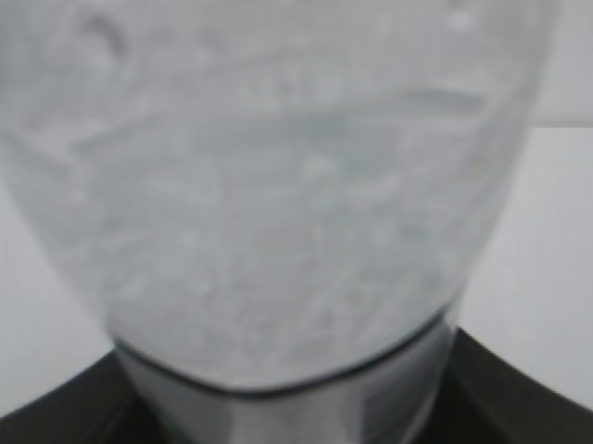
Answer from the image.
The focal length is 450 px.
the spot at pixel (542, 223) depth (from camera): 32.2 centimeters
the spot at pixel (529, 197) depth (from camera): 34.7 centimeters
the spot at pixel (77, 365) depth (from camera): 24.7 centimeters
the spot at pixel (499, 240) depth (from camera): 31.0 centimeters
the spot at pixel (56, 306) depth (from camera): 28.3 centimeters
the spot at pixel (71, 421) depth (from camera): 6.4 centimeters
